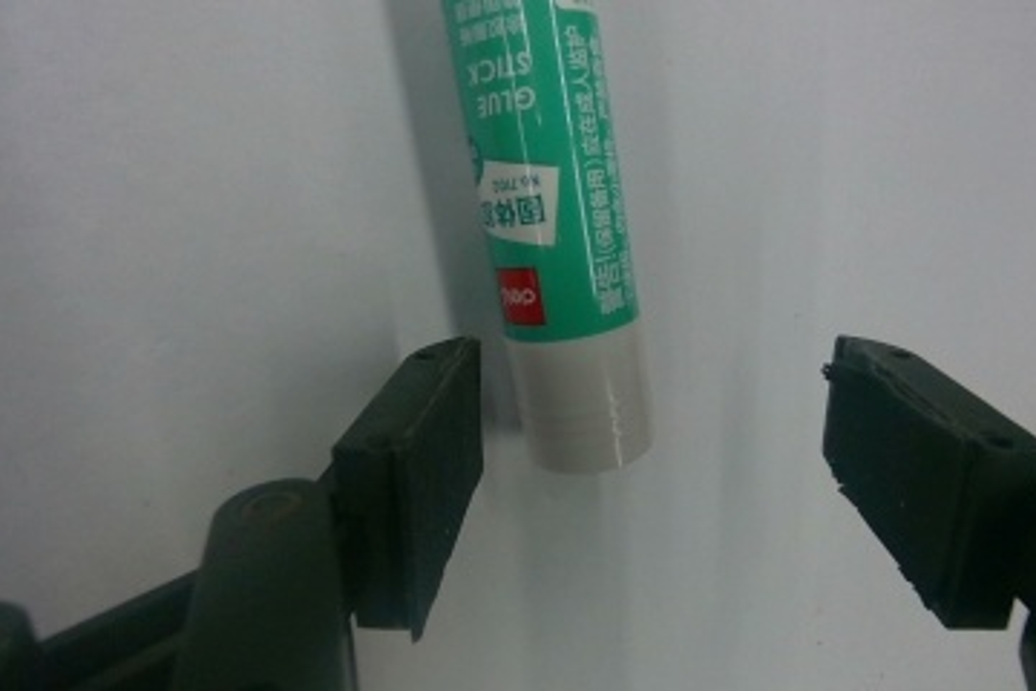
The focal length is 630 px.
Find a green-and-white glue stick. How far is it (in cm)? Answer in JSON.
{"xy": [565, 217], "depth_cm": 9.8}
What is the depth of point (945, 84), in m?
0.165
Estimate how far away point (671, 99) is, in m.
0.130
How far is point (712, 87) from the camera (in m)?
0.134
